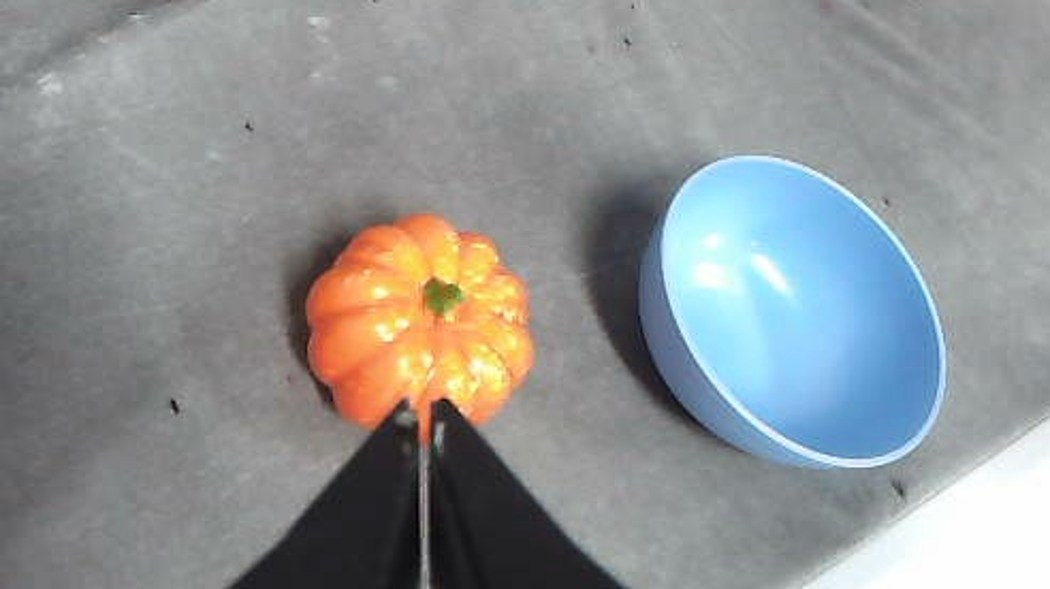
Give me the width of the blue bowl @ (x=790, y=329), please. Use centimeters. 13.4 centimeters
